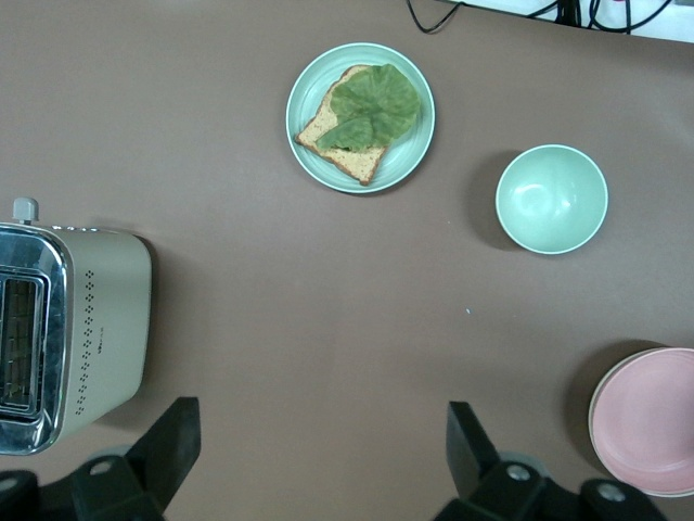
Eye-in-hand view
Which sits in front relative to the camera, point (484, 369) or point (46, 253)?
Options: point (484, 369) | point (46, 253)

point (46, 253)

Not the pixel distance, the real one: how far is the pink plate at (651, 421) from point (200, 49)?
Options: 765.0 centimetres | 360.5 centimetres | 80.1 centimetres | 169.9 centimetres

80.1 centimetres

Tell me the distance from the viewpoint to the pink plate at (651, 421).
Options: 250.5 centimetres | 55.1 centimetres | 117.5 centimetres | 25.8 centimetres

55.1 centimetres

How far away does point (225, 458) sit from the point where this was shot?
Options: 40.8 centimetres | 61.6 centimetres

61.6 centimetres

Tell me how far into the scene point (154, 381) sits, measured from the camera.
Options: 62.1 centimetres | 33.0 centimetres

62.1 centimetres

